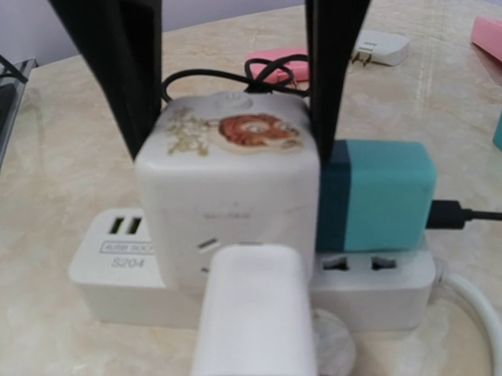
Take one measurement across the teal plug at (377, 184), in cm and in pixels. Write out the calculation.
Actual size ~ 4.3 cm
Edge pixels: (374, 250), (379, 141)
Size in pixels = sqrt((379 - 374)**2 + (250 - 141)**2) = 109 px
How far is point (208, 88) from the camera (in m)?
0.37
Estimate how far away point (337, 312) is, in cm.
15.8
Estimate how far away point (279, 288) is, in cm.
9.4
